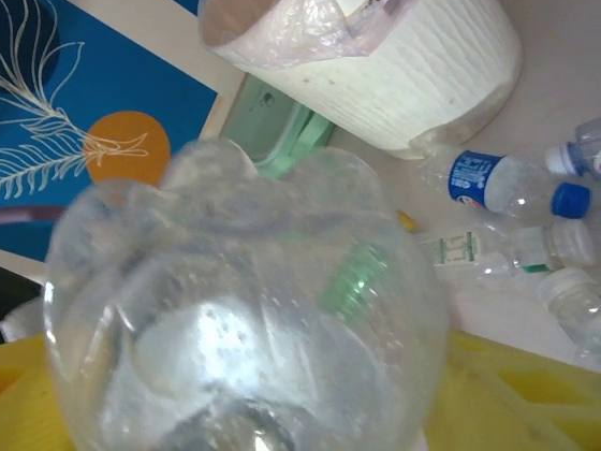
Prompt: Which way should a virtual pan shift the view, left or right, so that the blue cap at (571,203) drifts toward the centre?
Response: right

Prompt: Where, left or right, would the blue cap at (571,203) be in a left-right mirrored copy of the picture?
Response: left

